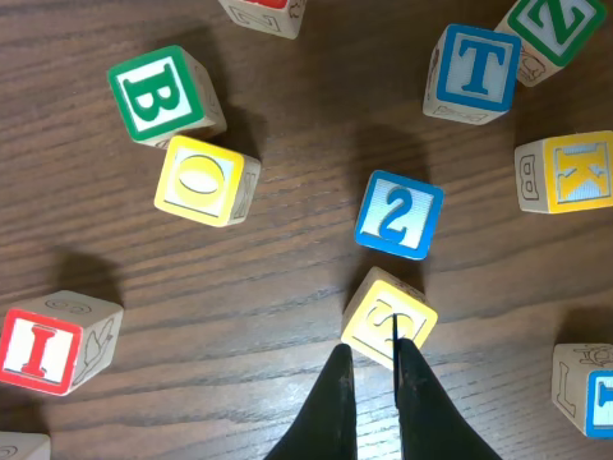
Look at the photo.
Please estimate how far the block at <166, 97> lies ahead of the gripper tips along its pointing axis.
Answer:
~9.1cm
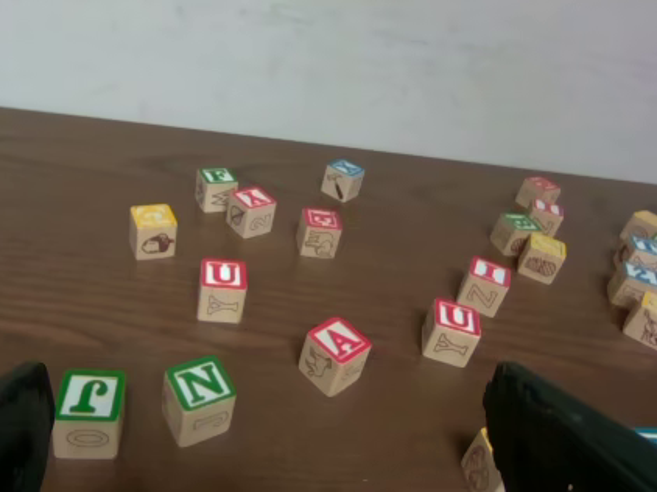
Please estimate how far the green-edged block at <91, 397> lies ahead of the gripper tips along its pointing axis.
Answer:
~10.8cm
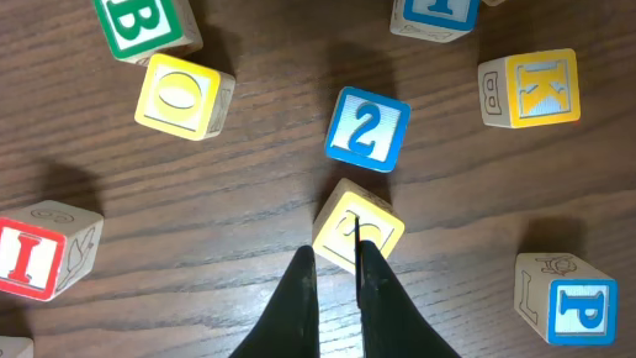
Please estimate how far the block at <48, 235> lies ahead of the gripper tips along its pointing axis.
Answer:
~6.0cm
